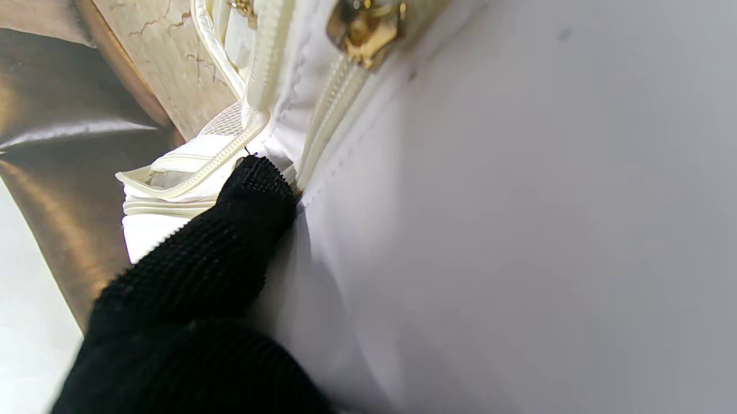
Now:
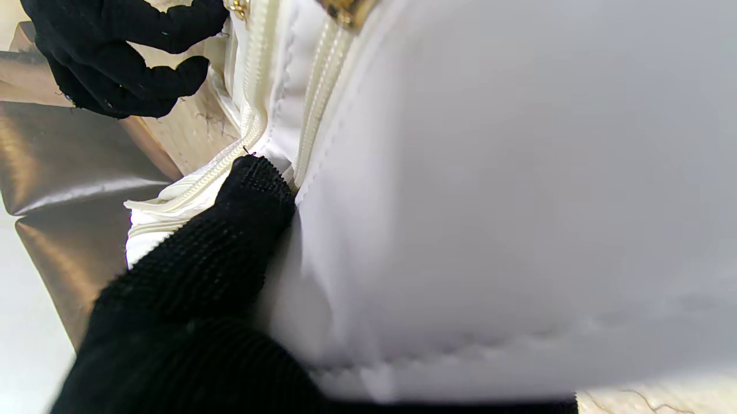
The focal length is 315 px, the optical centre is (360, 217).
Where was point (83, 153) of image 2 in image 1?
[65, 89]
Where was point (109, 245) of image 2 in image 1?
[95, 189]
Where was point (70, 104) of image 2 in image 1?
[50, 34]
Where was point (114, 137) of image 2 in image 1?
[98, 73]
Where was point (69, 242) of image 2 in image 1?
[52, 183]
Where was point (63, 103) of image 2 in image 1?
[42, 32]
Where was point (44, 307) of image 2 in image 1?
[28, 248]
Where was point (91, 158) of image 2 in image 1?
[74, 96]
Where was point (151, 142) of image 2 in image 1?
[138, 82]
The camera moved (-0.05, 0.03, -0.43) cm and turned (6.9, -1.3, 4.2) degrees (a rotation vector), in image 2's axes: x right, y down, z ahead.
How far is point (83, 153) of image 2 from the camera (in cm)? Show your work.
Match in image 1: (65, 89)
Lens distortion: small
Without the rotation = (65, 89) rotated by (-6.9, 1.3, -4.2) degrees = (82, 153)
Shift in x = 82 − 83 = -1 px, too small to triangulate
Depth ≈ 49.3 cm
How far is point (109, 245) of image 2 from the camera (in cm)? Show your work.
Match in image 1: (95, 189)
Lens distortion: small
Without the rotation = (95, 189) rotated by (-6.9, 1.3, -4.2) degrees = (107, 246)
Shift in x = 107 − 109 = -2 px, too small to triangulate
Depth ≈ 41.9 cm
